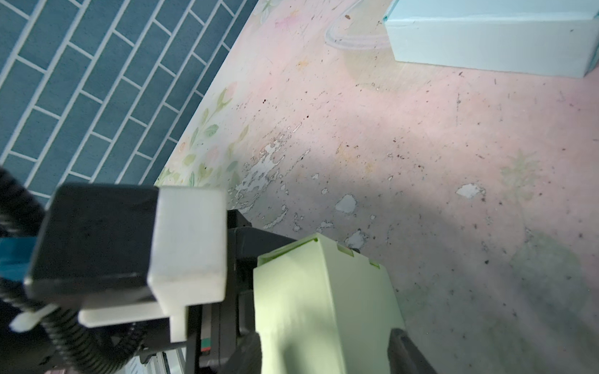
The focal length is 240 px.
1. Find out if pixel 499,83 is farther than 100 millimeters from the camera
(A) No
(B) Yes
(B) Yes
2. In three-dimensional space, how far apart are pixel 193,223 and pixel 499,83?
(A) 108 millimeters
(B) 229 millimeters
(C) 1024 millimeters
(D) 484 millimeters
(B) 229 millimeters
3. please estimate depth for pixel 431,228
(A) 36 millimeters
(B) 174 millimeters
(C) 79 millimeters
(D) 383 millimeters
(B) 174 millimeters
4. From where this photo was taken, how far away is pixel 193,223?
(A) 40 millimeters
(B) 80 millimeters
(B) 80 millimeters
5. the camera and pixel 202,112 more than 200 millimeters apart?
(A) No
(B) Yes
(B) Yes
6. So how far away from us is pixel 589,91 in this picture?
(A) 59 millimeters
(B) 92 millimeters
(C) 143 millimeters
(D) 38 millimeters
(C) 143 millimeters
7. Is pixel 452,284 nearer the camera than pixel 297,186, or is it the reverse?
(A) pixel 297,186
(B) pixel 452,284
(B) pixel 452,284
